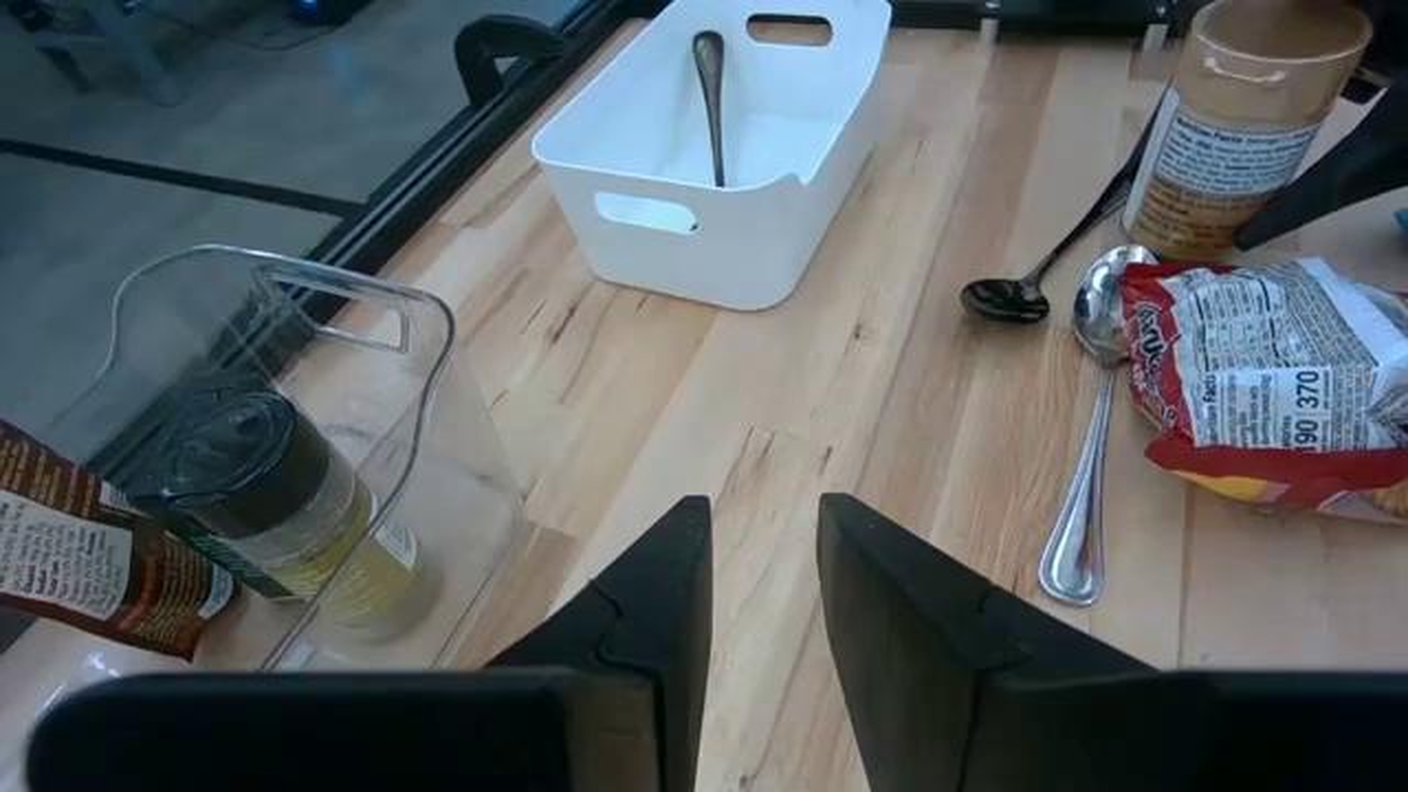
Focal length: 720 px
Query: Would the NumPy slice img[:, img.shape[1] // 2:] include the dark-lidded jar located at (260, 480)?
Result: no
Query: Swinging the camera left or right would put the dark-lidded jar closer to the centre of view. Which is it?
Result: left
